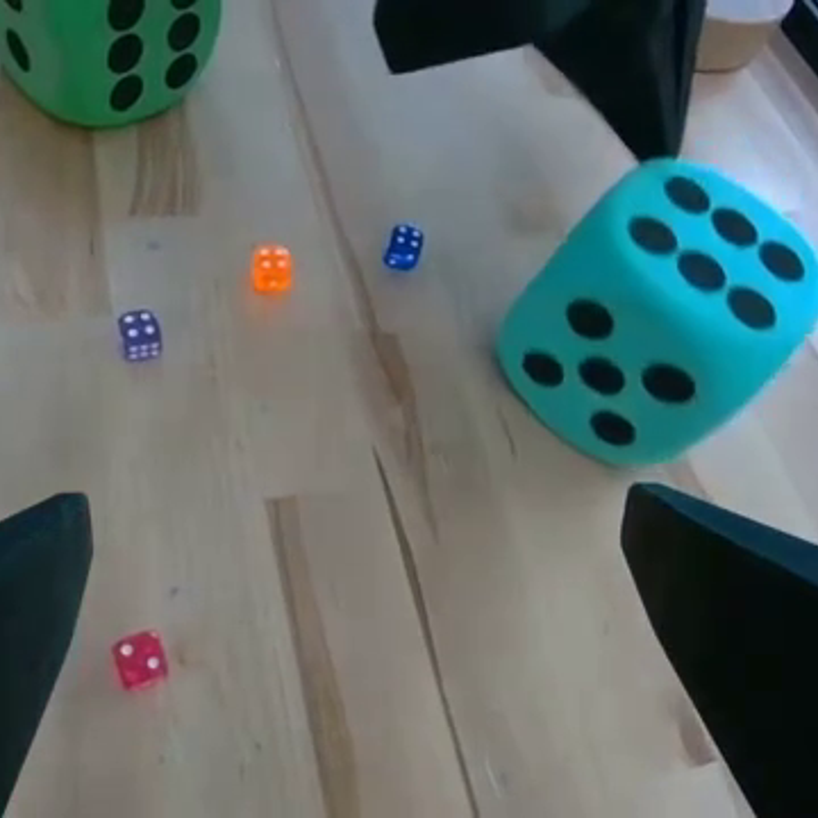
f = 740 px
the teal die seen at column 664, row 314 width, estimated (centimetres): 10.4
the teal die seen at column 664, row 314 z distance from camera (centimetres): 22.5
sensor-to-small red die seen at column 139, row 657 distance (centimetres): 21.3
